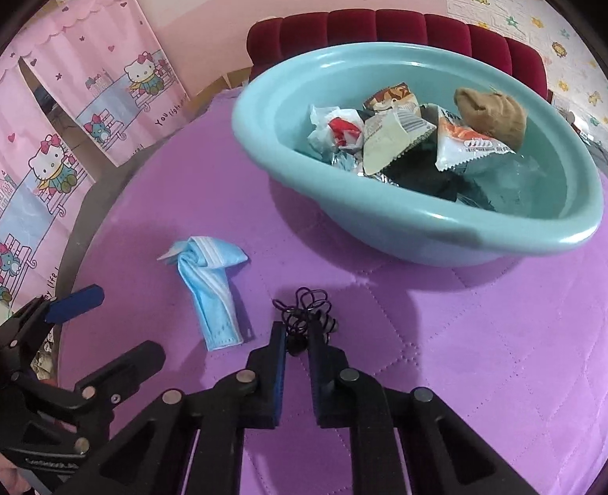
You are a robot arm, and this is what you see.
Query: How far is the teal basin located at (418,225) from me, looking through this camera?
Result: roughly 2.5 inches
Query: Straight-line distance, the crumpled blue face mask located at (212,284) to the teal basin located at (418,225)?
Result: roughly 4.9 inches
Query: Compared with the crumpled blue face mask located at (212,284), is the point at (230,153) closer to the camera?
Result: no
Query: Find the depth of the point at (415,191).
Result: roughly 5.7 inches
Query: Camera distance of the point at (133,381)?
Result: roughly 3.1 inches
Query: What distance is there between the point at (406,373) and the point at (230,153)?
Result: roughly 11.0 inches
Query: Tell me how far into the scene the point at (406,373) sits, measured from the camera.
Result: roughly 4.7 inches
